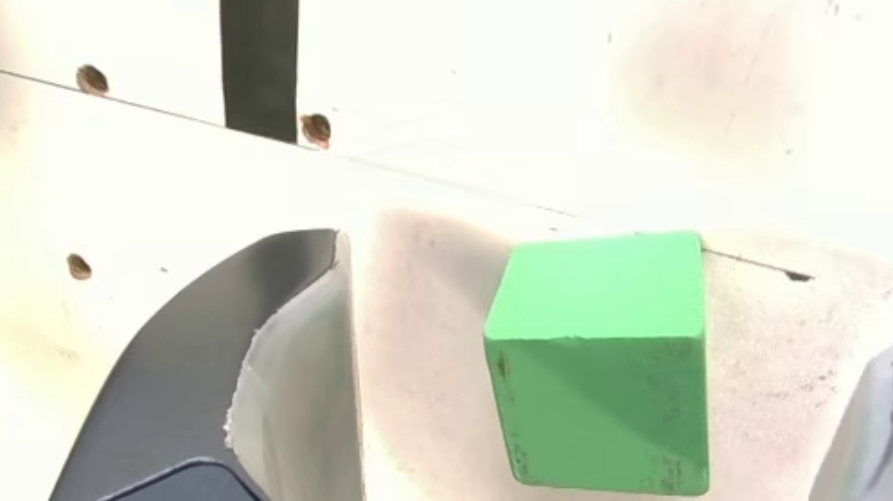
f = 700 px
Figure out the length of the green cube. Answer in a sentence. The overall length of the green cube works out to 54 mm.
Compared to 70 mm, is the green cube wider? nope
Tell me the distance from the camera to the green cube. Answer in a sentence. Looking through the camera, the green cube is about 130 mm away.
